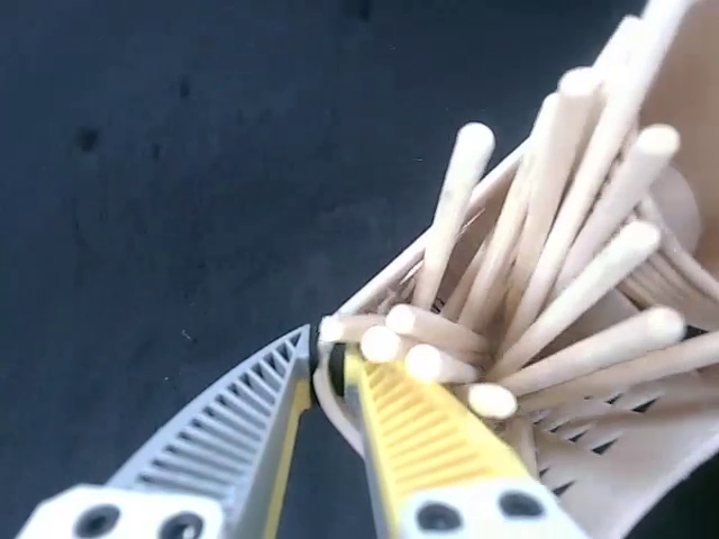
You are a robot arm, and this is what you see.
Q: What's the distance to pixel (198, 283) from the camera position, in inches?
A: 12.1
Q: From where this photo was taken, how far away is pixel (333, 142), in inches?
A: 12.5
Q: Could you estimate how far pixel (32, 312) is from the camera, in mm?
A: 314
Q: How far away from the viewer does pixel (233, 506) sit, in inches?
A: 3.1
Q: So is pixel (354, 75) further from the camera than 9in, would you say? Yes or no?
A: Yes
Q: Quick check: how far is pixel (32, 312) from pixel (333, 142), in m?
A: 0.213
